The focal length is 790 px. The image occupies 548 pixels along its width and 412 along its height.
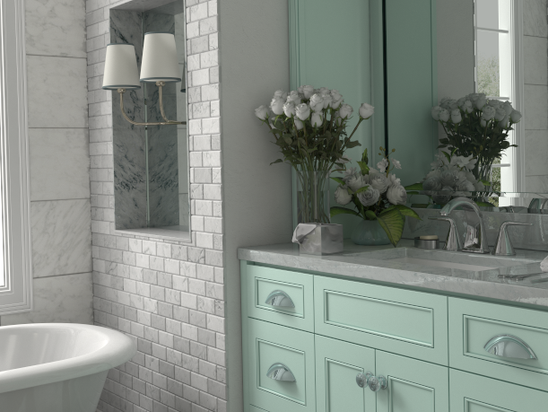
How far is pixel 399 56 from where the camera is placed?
3444 mm

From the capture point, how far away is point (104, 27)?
12.7ft

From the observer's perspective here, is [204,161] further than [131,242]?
No

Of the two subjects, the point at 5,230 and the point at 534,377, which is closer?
the point at 534,377

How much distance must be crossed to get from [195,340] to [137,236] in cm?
64

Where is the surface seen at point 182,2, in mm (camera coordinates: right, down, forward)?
(-425, -947, 3648)

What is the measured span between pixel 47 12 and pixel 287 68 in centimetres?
139

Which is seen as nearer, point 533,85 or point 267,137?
point 533,85

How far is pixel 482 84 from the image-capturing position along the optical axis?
312 cm

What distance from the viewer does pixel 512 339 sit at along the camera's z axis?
222 centimetres

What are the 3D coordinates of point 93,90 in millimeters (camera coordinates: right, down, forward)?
(-928, -596, 4028)

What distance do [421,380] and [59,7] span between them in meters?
2.63

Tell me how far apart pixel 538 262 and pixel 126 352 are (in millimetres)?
1590

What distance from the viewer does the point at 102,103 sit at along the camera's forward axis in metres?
3.94

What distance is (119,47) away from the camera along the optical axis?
11.9 ft

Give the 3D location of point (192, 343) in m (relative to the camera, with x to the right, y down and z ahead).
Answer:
(-0.35, 0.58, 3.39)

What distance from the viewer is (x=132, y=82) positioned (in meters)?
3.64

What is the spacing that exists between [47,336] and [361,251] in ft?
5.01

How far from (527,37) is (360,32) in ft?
2.63

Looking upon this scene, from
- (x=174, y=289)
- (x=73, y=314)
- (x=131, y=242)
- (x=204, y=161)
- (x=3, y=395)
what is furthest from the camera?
(x=73, y=314)

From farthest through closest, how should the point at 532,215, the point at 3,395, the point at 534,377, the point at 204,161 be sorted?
the point at 204,161 → the point at 532,215 → the point at 3,395 → the point at 534,377

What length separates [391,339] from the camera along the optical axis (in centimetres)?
258

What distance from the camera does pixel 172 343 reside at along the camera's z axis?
352cm
